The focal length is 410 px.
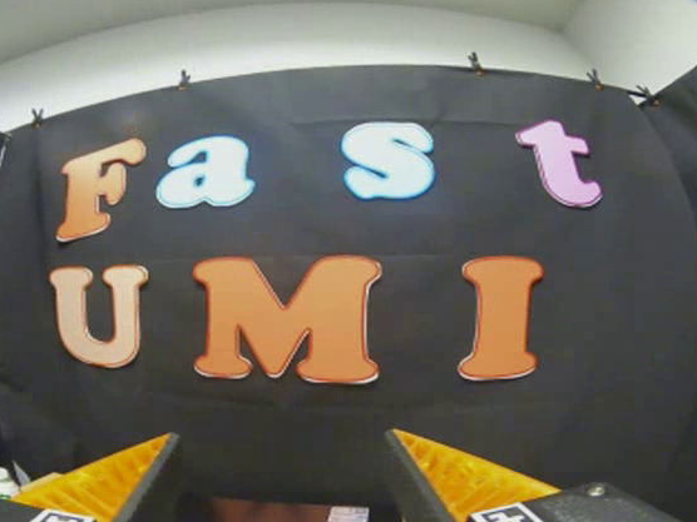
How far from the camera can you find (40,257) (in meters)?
0.889

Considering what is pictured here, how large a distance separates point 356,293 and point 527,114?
2.081ft

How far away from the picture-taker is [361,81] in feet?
2.920

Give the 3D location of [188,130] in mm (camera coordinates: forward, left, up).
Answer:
(896, 372, 373)

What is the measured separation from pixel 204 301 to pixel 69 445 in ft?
2.033

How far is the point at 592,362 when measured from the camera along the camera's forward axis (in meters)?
0.740

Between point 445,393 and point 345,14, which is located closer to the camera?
point 445,393

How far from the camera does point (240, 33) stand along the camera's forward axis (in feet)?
3.838

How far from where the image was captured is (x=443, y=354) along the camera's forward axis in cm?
76.5

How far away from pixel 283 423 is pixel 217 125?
0.784m

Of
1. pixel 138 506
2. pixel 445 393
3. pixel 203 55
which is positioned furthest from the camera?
pixel 203 55

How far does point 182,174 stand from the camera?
0.870 meters

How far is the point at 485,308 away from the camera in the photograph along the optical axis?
2.545 feet

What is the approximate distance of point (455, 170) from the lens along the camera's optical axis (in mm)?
830

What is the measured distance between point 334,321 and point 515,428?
0.460m

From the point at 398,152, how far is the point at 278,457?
0.776m

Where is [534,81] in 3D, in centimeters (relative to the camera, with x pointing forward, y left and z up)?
(87.1, -48.9, 52.6)

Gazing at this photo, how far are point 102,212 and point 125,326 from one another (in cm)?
33.6

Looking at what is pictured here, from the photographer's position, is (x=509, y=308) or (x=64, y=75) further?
(x=64, y=75)

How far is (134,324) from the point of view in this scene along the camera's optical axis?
817 mm

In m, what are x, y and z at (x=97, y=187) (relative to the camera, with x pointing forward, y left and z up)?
(0.888, 0.626, 0.234)

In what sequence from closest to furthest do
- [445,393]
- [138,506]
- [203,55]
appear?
1. [138,506]
2. [445,393]
3. [203,55]

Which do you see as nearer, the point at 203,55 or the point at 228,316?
the point at 228,316
